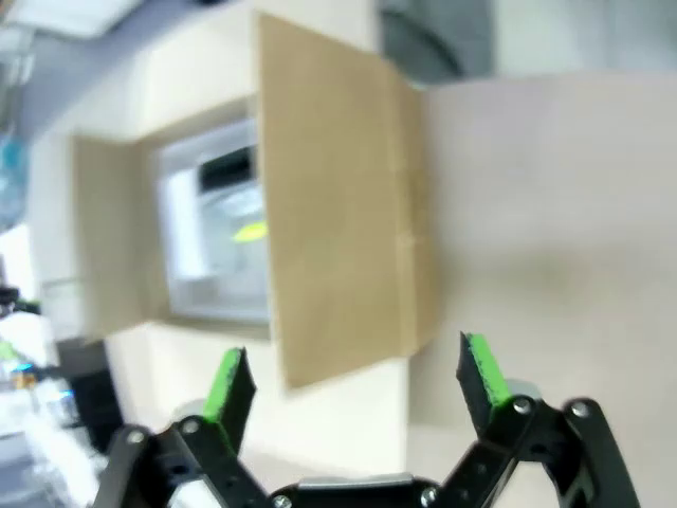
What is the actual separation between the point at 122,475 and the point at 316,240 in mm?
177

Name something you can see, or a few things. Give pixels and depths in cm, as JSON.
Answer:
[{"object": "box", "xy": [339, 212], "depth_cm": 24.9}]

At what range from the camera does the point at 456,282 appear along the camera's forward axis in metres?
0.383

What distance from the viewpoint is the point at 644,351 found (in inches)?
11.33

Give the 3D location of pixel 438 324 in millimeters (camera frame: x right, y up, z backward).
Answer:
(105, -67, -397)

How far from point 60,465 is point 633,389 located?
2.704 m

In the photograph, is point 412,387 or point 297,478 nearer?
point 412,387

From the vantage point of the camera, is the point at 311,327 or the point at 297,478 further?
the point at 297,478

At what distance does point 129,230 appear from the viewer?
17.83 inches

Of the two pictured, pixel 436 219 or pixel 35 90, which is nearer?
pixel 436 219

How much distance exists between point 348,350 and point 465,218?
0.641 feet

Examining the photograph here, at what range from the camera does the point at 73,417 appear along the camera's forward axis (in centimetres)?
141.1

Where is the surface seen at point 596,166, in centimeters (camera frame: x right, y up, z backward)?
(24.2, 8.9, -29.9)

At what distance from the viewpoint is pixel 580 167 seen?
12.09 inches

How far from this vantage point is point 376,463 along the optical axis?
322 millimetres

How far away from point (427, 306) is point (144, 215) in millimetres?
383

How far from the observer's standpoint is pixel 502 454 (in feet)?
0.262

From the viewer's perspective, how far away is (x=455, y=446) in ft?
1.316
